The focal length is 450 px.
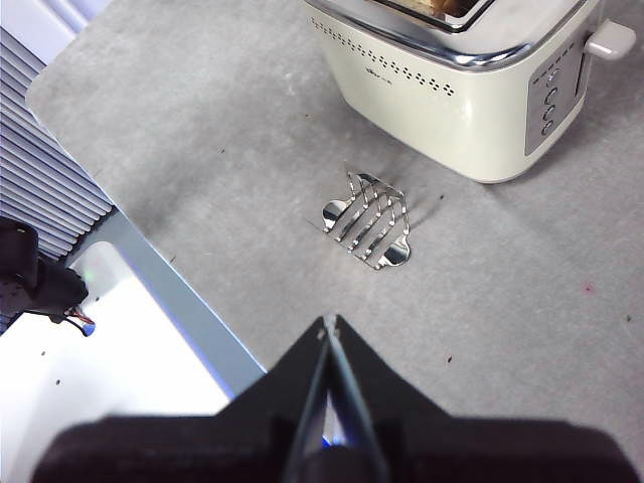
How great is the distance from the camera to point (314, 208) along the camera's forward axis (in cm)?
51.6

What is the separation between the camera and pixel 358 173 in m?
0.513

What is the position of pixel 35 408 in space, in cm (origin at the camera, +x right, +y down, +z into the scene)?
(-35.1, 20.1, 54.2)

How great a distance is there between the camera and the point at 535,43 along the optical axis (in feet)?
0.982

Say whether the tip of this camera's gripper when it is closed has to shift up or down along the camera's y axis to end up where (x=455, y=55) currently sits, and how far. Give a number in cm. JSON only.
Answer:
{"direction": "up", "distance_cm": 15.7}

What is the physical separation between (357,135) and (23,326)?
0.500 m

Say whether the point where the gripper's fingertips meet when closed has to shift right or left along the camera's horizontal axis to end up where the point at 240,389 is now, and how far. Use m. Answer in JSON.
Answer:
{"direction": "left", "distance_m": 0.091}

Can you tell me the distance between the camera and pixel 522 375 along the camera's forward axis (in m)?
0.381

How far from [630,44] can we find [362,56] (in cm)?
20.1

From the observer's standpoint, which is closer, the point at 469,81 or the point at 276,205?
the point at 469,81

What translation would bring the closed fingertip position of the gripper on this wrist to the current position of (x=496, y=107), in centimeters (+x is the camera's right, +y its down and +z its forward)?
(12.3, -12.9, 21.6)

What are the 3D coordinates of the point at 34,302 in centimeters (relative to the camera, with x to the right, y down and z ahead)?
(-33.6, 7.1, 51.8)

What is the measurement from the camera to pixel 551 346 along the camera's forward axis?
0.382 meters

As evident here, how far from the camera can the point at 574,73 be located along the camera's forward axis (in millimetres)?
362

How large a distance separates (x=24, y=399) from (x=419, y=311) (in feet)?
1.600

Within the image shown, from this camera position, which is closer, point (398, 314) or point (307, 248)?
point (398, 314)

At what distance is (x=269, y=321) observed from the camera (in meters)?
0.479

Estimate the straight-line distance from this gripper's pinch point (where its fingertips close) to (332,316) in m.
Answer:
0.338

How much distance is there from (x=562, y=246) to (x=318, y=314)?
0.239 metres

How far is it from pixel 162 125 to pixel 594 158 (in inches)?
21.65

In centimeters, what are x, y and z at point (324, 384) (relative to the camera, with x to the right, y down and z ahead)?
(-0.1, 3.5, 10.9)

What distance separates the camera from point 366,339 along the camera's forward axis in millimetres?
437

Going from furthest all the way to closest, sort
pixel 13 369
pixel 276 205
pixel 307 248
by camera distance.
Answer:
pixel 13 369
pixel 276 205
pixel 307 248

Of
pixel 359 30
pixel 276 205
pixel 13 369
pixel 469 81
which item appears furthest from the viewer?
pixel 13 369

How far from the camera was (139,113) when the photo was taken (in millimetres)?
687

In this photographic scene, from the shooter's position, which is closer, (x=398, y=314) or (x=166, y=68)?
(x=398, y=314)

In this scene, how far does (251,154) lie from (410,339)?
311mm
